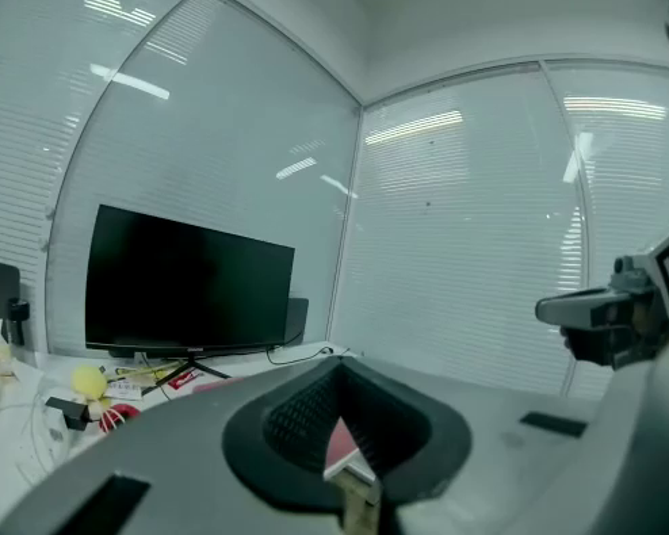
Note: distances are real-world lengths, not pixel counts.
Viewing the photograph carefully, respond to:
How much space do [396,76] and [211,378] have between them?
1.960m

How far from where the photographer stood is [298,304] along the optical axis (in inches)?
38.29

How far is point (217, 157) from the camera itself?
655 mm

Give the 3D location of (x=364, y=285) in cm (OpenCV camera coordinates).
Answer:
(16.3, 9.5, 108.1)

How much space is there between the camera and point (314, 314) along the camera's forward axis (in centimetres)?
111.3

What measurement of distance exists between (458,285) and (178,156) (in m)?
1.181

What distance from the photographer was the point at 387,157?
1.072 m

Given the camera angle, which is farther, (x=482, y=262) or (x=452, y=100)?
(x=452, y=100)

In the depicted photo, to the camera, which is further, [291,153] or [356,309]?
[356,309]

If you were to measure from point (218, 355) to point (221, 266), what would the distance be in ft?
1.274

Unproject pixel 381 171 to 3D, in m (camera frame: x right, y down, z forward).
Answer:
(0.271, -0.554, 1.092)

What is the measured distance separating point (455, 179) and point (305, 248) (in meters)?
0.801

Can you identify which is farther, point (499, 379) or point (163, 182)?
point (499, 379)

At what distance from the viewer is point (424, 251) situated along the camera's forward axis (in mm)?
890

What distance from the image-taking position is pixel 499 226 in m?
0.687

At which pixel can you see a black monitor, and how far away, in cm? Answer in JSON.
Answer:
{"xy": [190, 281], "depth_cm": 50.5}

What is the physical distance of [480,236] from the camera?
736mm

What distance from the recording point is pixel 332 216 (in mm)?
1138
